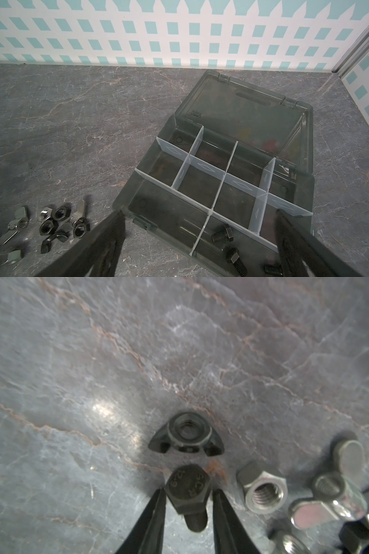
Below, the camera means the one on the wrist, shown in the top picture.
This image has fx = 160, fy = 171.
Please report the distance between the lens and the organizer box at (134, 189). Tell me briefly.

About 0.296m.

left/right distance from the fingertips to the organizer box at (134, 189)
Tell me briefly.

Something like 0.125m to the left.

